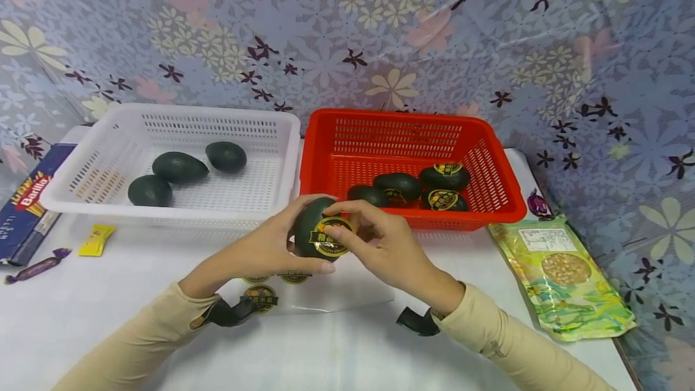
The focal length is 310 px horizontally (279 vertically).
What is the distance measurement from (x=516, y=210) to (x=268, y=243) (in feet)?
1.22

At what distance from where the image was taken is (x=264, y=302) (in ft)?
1.50

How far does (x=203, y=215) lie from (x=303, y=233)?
0.26 meters

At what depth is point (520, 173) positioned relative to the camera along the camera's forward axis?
27.41 inches

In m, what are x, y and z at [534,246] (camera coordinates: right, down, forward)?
(0.305, 0.093, 0.522)

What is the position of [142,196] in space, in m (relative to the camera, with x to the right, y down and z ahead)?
(-0.333, 0.003, 0.504)

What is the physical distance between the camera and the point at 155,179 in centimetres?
52.9

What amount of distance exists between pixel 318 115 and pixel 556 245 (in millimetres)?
475

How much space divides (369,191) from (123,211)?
42.2cm

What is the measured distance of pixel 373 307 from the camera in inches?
18.41

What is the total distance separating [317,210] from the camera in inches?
14.81

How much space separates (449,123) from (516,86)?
140mm

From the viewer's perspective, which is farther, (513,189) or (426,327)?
(513,189)

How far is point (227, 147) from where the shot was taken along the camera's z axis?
0.58 metres

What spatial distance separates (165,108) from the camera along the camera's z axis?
59.9cm

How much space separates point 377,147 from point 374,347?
0.47 meters

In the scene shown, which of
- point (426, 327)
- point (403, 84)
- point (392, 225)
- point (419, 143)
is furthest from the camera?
point (419, 143)

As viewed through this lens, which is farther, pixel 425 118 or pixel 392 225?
pixel 425 118

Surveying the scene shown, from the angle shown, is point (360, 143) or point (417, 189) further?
point (360, 143)

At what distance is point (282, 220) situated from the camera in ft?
1.19

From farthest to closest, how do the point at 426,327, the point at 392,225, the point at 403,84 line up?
1. the point at 403,84
2. the point at 426,327
3. the point at 392,225

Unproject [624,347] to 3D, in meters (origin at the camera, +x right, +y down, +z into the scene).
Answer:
(0.420, 0.257, 0.484)

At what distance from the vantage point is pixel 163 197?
1.709 ft
